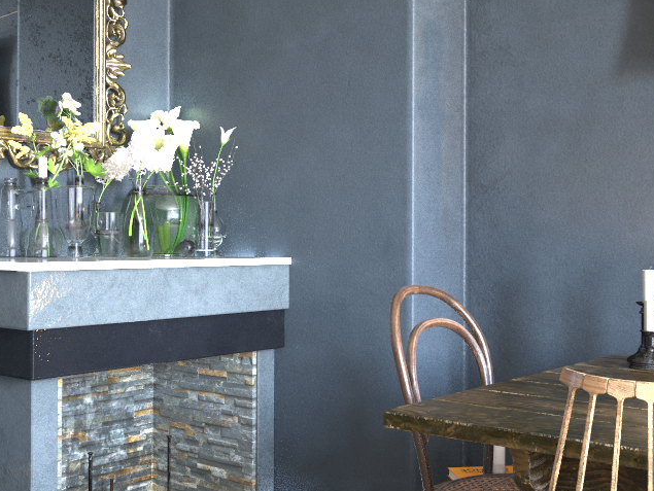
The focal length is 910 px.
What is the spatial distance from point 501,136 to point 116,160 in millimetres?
1282

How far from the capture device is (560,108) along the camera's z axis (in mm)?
2762

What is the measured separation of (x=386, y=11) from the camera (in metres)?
2.80

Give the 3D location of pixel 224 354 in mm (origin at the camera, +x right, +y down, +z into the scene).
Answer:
(-321, 340, 2851)

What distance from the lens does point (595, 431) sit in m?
1.47

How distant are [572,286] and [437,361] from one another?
47cm

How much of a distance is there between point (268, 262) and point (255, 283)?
0.08 meters

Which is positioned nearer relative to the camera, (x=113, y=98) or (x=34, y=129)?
(x=34, y=129)

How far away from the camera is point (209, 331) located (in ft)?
9.19

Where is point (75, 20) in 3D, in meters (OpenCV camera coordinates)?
(-0.85, -0.76, 3.08)

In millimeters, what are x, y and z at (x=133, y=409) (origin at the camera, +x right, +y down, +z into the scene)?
(-690, 583, 3260)

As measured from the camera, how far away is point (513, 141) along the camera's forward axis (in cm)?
286

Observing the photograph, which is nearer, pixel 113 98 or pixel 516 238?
pixel 516 238

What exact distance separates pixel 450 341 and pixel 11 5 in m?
1.76

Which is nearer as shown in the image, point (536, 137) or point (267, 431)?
point (536, 137)

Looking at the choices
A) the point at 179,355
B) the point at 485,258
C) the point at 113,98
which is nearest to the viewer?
the point at 179,355

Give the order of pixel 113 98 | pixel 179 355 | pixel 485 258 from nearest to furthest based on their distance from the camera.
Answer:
1. pixel 179 355
2. pixel 485 258
3. pixel 113 98

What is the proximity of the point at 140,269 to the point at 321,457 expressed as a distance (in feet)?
2.94

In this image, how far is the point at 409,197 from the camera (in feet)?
9.03

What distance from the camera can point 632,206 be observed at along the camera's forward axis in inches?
103

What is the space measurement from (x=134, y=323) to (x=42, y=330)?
297 mm

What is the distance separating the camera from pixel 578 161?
2727 millimetres

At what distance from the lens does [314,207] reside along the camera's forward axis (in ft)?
9.79
